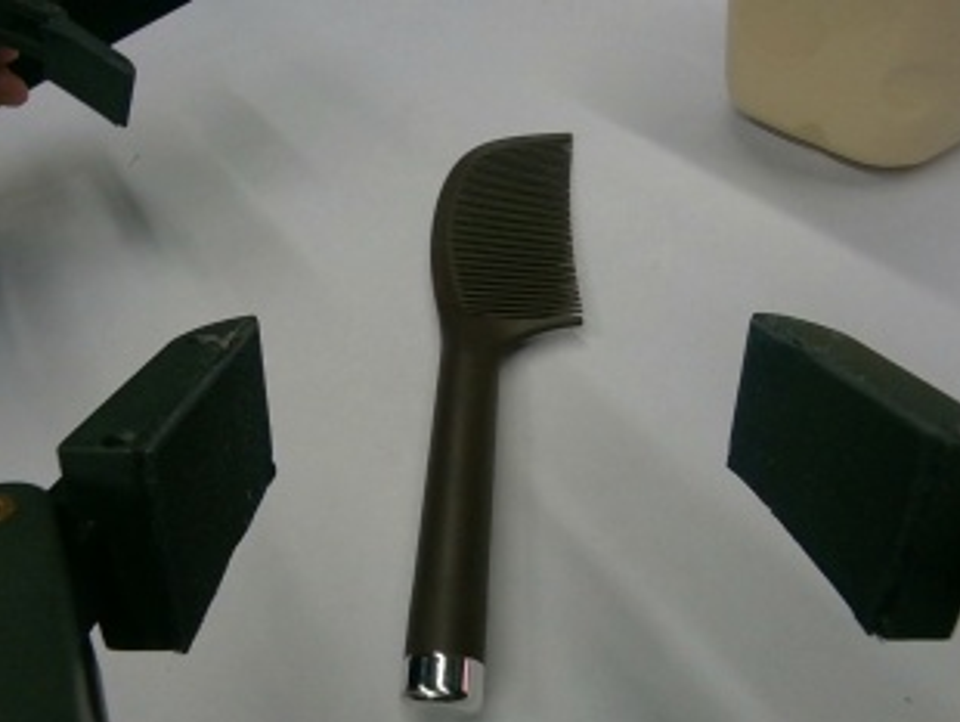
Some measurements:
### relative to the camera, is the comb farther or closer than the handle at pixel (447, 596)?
farther

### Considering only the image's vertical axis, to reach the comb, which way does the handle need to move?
up

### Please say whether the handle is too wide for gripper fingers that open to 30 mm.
no

